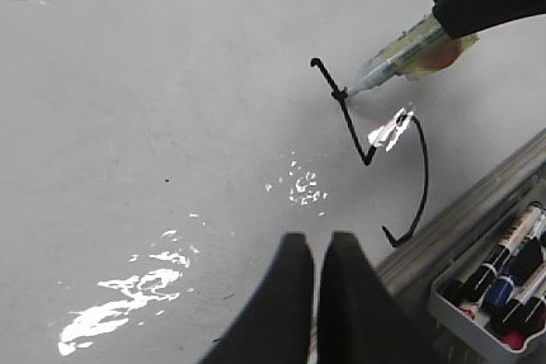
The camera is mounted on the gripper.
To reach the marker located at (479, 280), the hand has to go right.
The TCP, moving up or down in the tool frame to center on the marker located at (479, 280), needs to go 25.4 cm down.
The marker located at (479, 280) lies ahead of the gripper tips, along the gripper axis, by 34.0 cm.
